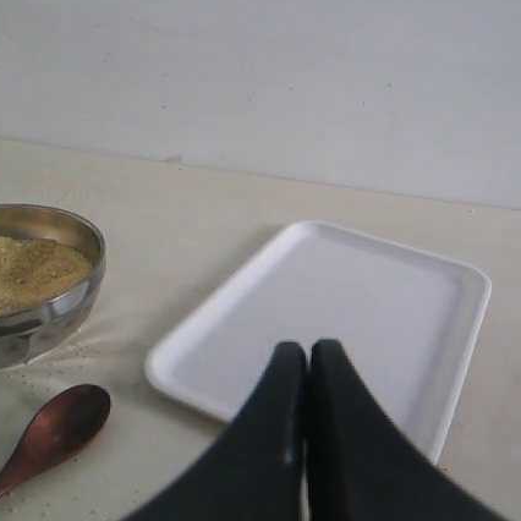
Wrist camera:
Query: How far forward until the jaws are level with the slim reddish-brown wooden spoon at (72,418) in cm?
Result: 19.1 centimeters
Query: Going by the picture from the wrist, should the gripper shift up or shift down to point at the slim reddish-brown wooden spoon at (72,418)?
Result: down
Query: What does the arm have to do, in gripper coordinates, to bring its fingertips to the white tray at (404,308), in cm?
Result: 7.9 centimeters right, 16.5 centimeters down and 33.3 centimeters forward
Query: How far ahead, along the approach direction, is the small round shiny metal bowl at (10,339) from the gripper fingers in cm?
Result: 20.8 centimeters
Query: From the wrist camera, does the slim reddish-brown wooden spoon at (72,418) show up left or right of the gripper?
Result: left
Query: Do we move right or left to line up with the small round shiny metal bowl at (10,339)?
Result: left
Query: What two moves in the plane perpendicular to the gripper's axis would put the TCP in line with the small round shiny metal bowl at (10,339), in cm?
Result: 17.3 centimeters left and 11.5 centimeters down
